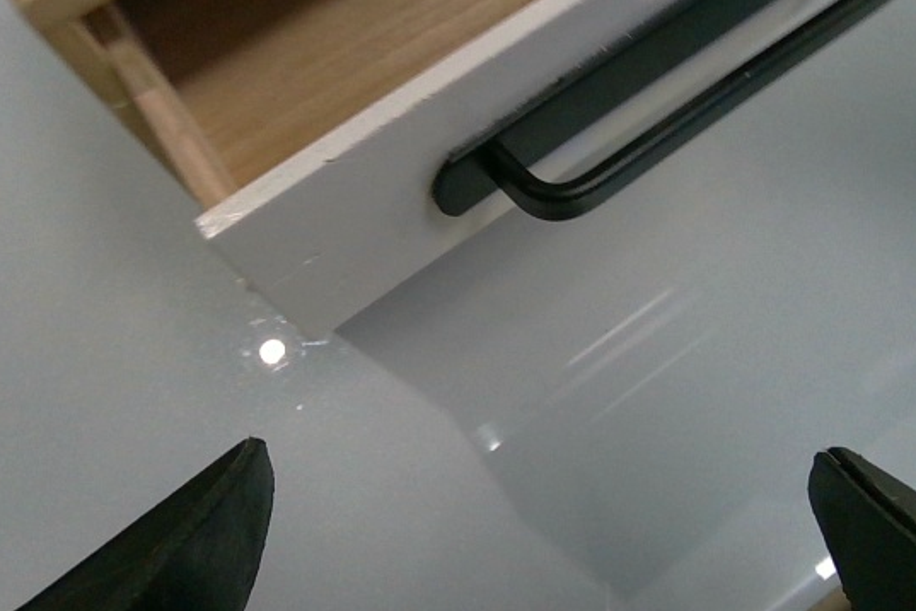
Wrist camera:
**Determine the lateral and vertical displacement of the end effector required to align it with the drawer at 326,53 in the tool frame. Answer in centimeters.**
left: 7.0 / up: 2.6

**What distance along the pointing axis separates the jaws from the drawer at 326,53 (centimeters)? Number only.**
21.9

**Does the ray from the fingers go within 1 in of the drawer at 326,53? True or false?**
false

